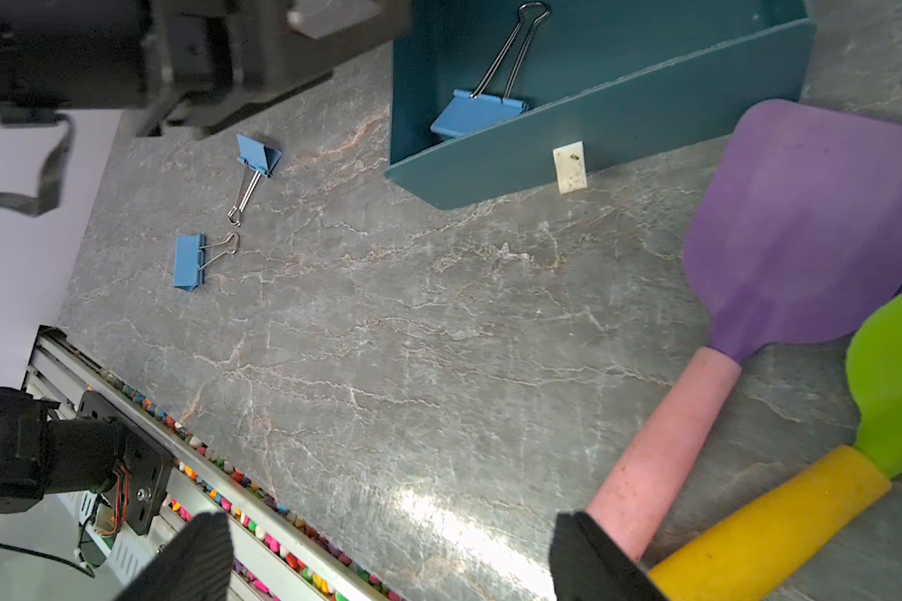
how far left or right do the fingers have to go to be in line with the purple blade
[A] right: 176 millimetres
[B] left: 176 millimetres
A
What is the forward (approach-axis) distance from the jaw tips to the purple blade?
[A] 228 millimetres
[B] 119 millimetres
B
